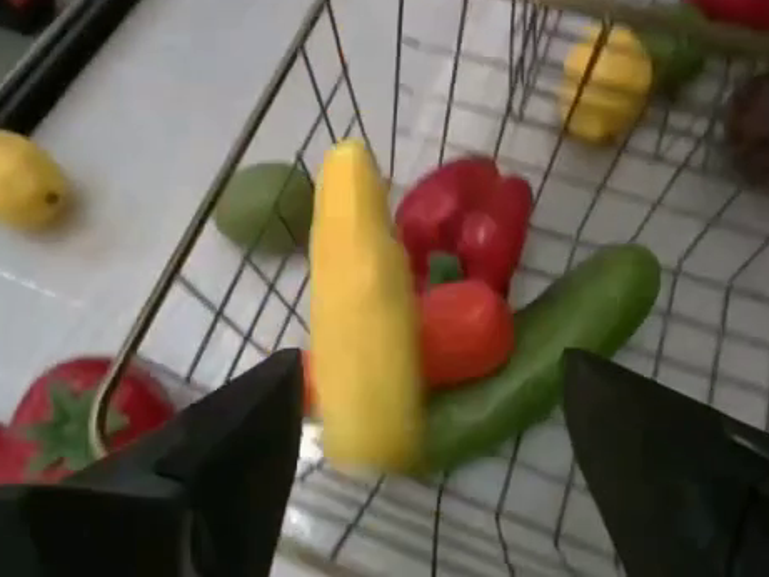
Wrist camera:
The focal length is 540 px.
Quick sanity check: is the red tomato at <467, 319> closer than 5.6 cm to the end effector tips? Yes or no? No
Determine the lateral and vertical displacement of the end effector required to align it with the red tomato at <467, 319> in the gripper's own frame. Right by 2.4 cm, down by 3.4 cm
